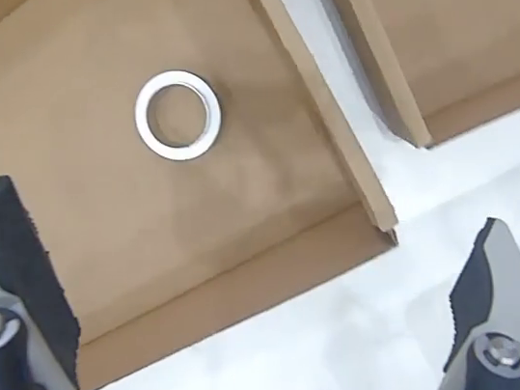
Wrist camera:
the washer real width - 5 centimetres
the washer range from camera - 25 centimetres
